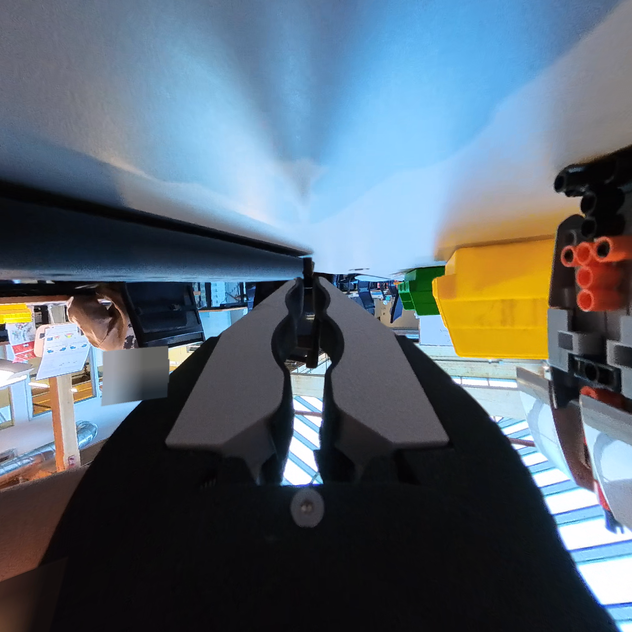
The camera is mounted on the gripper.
- closer to camera (the yellow bin at pixel [497, 296] vs the point at [616, 410]): point at [616, 410]
- the green bin at pixel [419, 291] → the yellow bin at pixel [497, 296] length (millimetres): 365
- true distance the model at pixel [598, 296] to the point at [243, 440] (millimetres): 119
- the green bin at pixel [419, 291] camera depth (millimetres): 623
- depth order the model at pixel [598, 296] vs the point at [276, 481] - farther: point at [276, 481]
